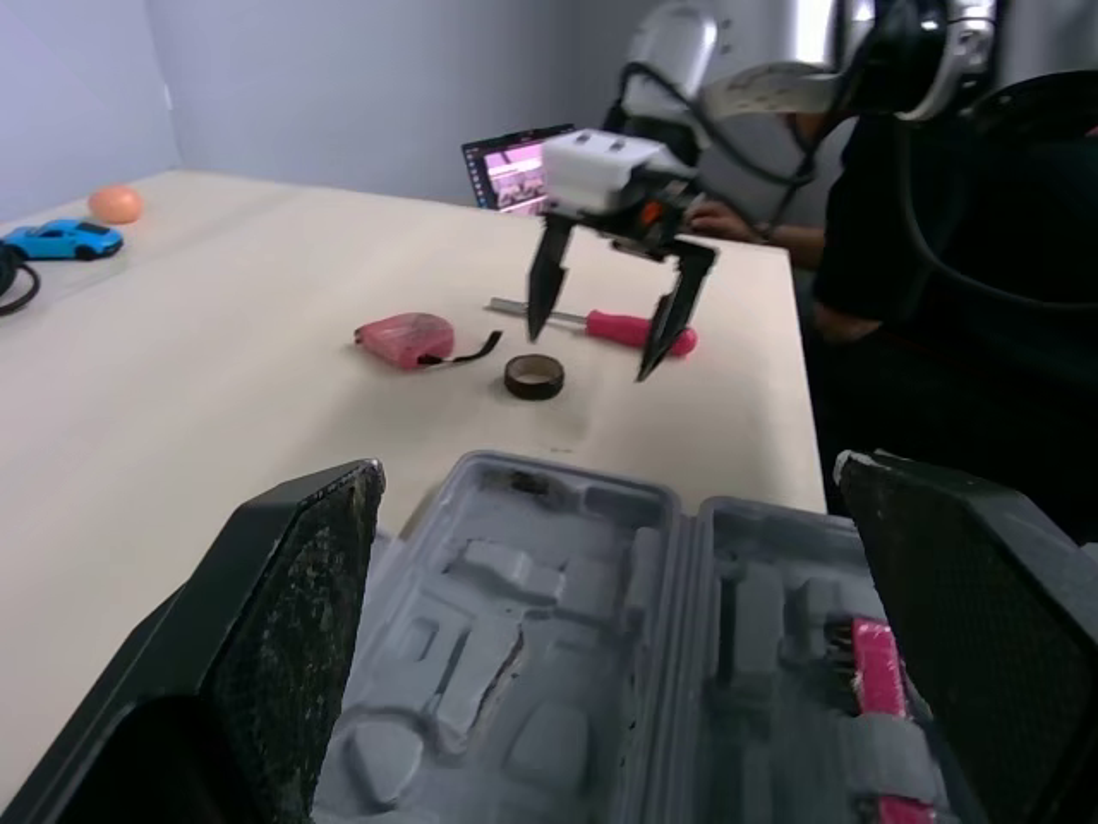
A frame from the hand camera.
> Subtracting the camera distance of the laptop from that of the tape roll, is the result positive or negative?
Negative.
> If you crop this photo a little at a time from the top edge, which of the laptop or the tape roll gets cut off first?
The laptop.
